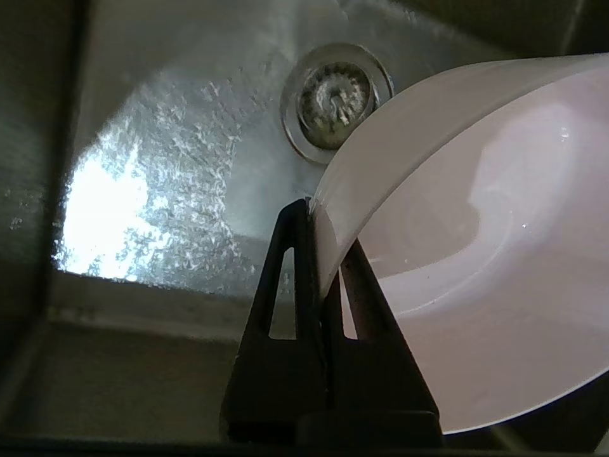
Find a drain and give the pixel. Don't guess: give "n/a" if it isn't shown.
(336, 101)
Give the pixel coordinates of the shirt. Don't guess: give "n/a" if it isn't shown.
n/a
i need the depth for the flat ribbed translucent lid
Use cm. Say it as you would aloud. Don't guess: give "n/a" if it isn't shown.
n/a
